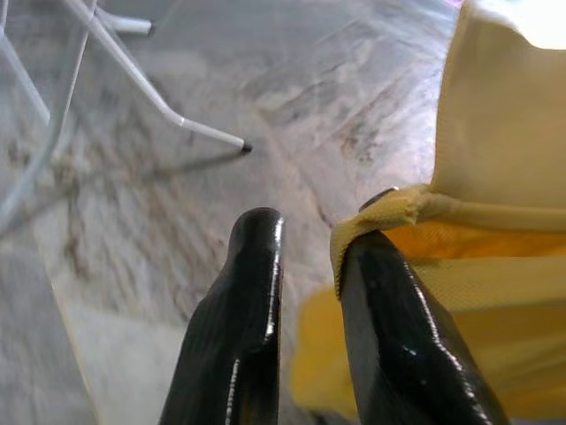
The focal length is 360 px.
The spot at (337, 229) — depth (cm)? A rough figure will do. 9 centimetres
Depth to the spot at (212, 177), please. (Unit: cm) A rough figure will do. 88 centimetres
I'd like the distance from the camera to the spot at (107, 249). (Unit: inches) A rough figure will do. 29 inches
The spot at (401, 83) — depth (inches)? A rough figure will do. 51 inches
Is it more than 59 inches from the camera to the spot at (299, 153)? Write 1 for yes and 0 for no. 0
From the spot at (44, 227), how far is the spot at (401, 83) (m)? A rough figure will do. 1.18 metres
